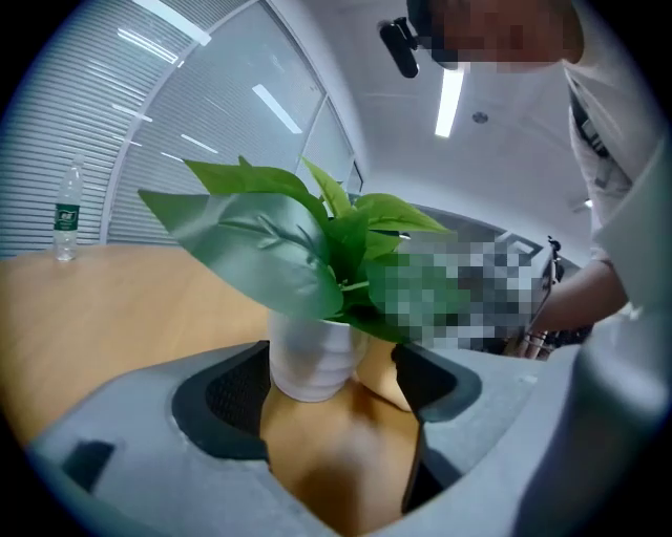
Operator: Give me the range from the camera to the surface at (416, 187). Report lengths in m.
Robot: Approximately 2.92 m
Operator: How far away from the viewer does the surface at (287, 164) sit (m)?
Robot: Approximately 1.12 m
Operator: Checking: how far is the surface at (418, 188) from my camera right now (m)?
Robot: Approximately 2.91 m
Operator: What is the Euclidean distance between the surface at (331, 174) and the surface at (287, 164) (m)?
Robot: Approximately 0.83 m
